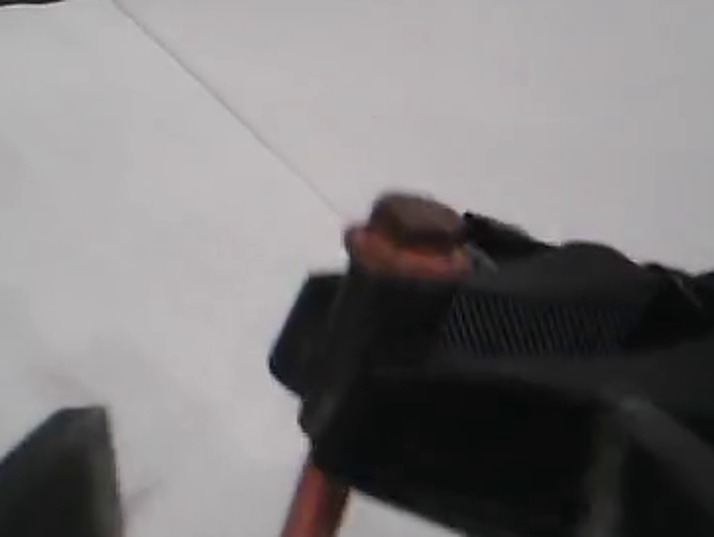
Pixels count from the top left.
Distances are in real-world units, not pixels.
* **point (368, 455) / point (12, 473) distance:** 7.9 cm.
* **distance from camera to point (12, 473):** 9.9 cm.
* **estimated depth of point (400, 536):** 52.5 cm.
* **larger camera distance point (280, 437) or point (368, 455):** Point (280, 437).
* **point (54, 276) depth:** 47.8 cm.
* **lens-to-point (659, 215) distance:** 62.6 cm.
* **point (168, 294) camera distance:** 52.8 cm.
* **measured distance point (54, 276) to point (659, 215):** 37.5 cm.
